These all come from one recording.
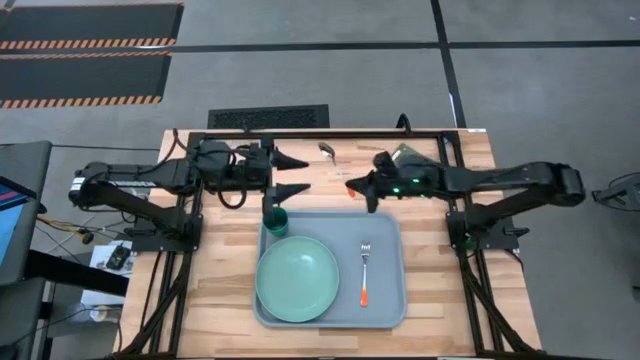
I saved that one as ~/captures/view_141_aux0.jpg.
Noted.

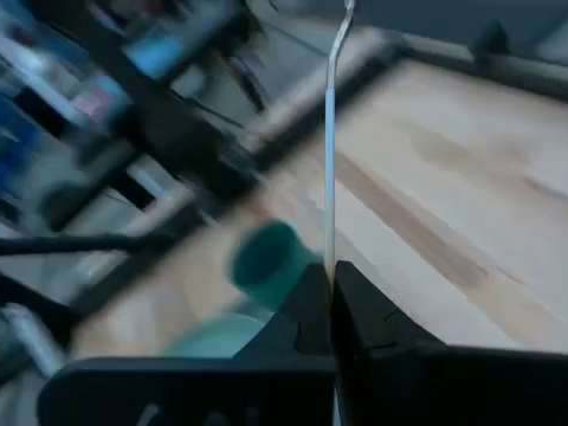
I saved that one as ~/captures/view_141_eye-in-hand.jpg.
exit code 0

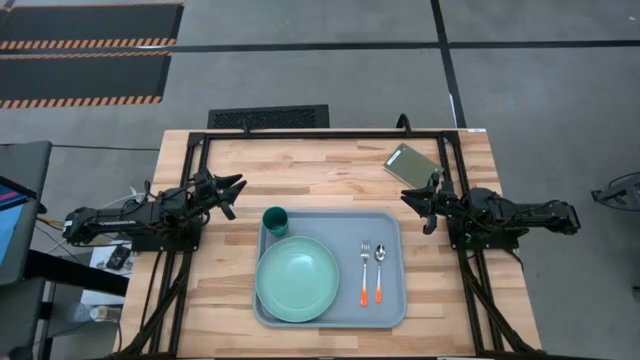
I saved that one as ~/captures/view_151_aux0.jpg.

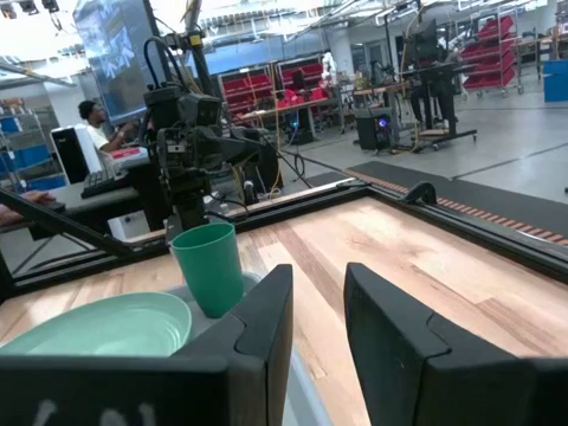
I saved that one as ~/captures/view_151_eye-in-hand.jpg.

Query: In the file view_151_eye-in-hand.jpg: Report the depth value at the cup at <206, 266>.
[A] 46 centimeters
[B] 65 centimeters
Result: [A] 46 centimeters
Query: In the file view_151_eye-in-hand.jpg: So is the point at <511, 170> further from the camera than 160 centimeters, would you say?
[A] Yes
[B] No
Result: [A] Yes
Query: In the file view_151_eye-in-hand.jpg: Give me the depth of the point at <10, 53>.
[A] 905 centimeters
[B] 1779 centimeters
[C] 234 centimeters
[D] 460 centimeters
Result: [D] 460 centimeters
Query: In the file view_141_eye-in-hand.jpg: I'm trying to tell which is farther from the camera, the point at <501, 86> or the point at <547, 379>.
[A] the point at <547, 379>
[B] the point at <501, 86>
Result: [B] the point at <501, 86>
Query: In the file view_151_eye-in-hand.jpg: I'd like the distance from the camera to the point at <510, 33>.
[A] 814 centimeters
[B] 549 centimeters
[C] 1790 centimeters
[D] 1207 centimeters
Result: [B] 549 centimeters
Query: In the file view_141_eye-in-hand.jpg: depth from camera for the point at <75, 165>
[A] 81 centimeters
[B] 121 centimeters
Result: [B] 121 centimeters
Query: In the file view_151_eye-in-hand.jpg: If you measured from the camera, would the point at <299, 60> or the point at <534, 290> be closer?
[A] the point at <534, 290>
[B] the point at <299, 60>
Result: [A] the point at <534, 290>
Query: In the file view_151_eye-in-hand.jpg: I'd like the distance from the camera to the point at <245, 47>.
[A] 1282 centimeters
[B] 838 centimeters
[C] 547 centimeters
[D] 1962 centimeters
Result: [C] 547 centimeters
